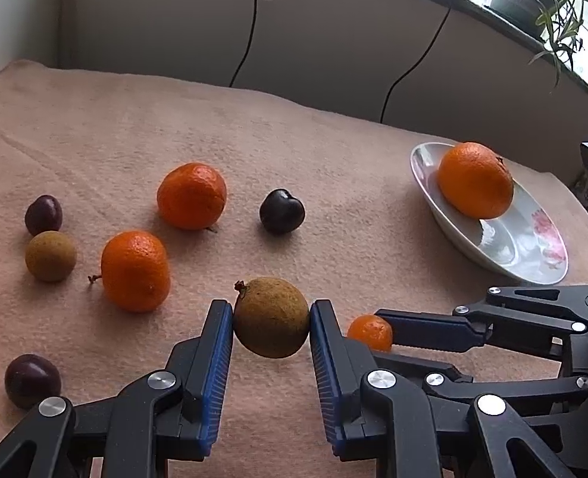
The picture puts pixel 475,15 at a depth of 440 millimeters.
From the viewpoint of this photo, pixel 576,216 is 432 millimeters away.
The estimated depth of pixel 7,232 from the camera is 158 millimeters.
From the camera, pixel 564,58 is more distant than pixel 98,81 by 232 millimeters.
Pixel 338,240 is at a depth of 238 millimeters.
